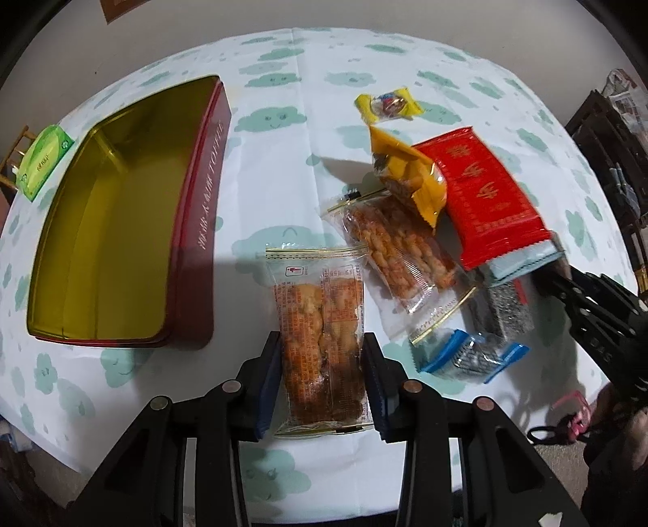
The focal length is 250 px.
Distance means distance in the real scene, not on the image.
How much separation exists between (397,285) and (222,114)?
0.653ft

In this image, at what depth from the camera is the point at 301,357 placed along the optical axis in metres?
0.11

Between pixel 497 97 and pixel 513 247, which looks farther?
pixel 497 97

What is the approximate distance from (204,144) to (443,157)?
16.1 centimetres

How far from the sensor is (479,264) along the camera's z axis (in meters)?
0.12

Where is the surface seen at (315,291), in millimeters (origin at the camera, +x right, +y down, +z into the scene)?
(-3, 7, 115)

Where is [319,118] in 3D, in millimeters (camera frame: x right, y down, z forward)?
(-3, -150, 204)

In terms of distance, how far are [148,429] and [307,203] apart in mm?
161

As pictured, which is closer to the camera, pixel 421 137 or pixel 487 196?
pixel 487 196

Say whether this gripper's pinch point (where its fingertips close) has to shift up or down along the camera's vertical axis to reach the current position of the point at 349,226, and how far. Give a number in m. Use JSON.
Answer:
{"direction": "up", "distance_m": 0.068}

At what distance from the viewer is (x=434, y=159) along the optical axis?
0.467 feet

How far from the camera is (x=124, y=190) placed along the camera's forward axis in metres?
0.18

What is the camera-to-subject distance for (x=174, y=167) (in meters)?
0.18

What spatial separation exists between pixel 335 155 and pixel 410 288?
12.4cm

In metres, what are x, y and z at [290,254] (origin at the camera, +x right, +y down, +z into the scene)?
(-0.016, -0.010, 0.122)

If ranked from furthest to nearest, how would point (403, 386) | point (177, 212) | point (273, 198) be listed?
point (273, 198), point (177, 212), point (403, 386)

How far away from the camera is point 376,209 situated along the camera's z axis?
6.10 inches

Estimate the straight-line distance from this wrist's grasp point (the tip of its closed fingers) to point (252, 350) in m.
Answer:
0.04

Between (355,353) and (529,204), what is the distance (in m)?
0.14

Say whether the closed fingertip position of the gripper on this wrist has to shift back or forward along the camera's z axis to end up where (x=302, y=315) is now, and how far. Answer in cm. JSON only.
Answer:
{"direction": "back", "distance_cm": 1.9}

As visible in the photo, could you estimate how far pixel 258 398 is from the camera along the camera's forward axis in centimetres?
7.3

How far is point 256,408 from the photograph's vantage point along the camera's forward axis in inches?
2.73

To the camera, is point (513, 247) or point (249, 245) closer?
point (513, 247)

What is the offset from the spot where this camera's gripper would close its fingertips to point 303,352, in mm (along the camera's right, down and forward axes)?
(-8, 0, -22)

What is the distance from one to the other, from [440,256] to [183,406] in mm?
147

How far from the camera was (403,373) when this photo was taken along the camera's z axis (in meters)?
0.09

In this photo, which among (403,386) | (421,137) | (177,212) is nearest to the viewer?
(403,386)
